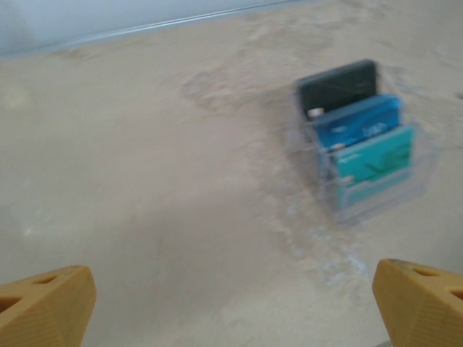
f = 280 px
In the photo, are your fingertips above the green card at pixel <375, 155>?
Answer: No.
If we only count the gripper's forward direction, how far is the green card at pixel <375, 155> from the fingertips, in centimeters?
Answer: 16.2 cm.
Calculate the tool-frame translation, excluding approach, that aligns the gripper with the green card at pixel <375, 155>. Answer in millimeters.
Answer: Right 129 mm, then down 25 mm.
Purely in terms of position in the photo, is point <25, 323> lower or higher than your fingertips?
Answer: Lower.
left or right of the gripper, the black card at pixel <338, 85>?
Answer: Right.
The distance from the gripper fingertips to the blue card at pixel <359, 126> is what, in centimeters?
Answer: 21.4 cm.
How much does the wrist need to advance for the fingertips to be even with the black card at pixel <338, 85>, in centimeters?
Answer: 20.0 cm.
